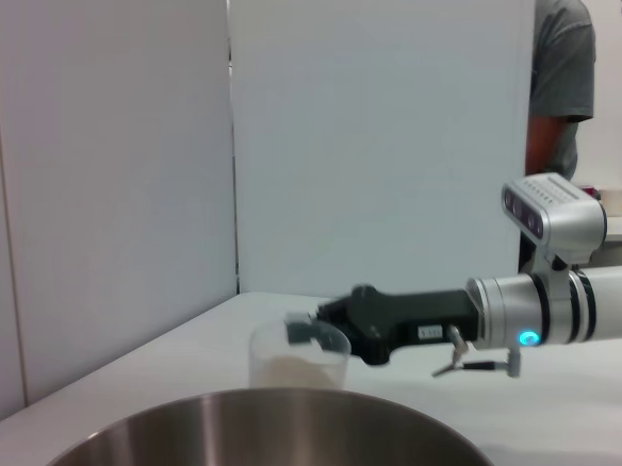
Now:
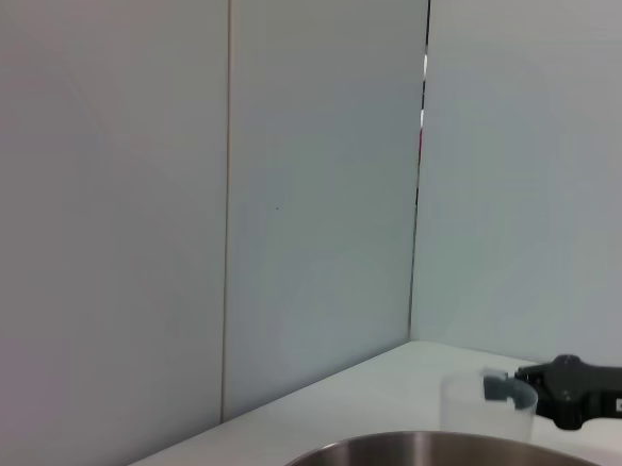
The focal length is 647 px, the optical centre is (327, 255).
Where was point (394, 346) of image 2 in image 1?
[220, 301]
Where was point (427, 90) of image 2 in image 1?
[228, 34]
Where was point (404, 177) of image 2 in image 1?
[212, 126]
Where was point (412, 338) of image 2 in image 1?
[241, 290]
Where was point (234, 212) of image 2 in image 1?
[6, 178]
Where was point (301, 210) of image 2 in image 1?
[93, 169]
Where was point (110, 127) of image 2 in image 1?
out of view
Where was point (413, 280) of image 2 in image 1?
[234, 232]
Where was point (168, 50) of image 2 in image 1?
out of view
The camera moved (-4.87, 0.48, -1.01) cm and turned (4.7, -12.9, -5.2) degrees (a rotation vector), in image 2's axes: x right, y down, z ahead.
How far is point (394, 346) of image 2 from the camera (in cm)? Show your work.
Same point in image 1: (220, 301)
Lens distortion: small
With the camera's turn undone = (220, 301) rotated by (-4.7, 12.9, 5.2) degrees = (360, 351)
Parallax in x = 360 - 394 = -34 px
Pixels from centre = 360 - 327 = 33 px
Depth = (focal length * move right - pixels from centre * move ahead) / parallax = (647 * (-4.87) - 33 * (-1.01)) / (-34) = (-3150.89 - (-33.33)) / (-34) = -3117.56 / (-34) = 91.7 cm
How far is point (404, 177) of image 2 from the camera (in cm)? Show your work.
Same point in image 1: (212, 126)
Lens distortion: small
With the camera's turn undone = (212, 126) rotated by (-4.7, 12.9, 5.2) degrees = (369, 179)
Parallax in x = 369 - 404 = -35 px
Pixels from centre = 369 - 327 = 42 px
Depth = (focal length * move right - pixels from centre * move ahead) / parallax = (647 * (-4.87) - 42 * (-1.01)) / (-35) = (-3150.89 - (-42.42)) / (-35) = -3108.47 / (-35) = 88.8 cm
